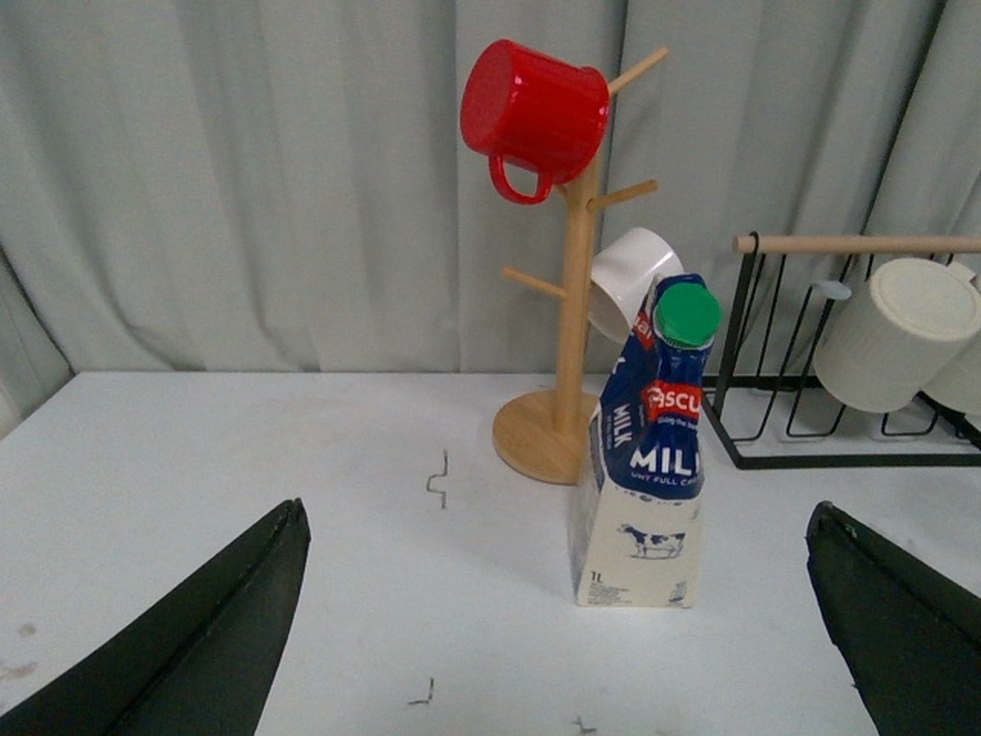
Q: Return the name of the smaller real object: the round green cap seen at <690, 313> or the cup.
A: The round green cap.
Q: Toward which side of the frame must the round green cap seen at <690, 313> be moved to get to the cup? Say left or right.
A: Left.
Q: Is it left or right that the small white mug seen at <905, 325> needs to move in order to be horizontally centred in the image?
A: Left.
Q: How must the wooden mug tree seen at <540, 428> translate in the camera frame (left/right, up/down, forward/back) to arrive where the round green cap seen at <690, 313> is? Report lengths in millimeters. No need to be exact.
A: Right 52 millimeters, then up 75 millimeters, then back 244 millimeters.
Q: Picture-wise, does getting the cup to the round green cap seen at <690, 313> require moving it down or up?
A: Down.
Q: To place the small white mug at the cup, would a person move it down or up in the picture?
A: Up.
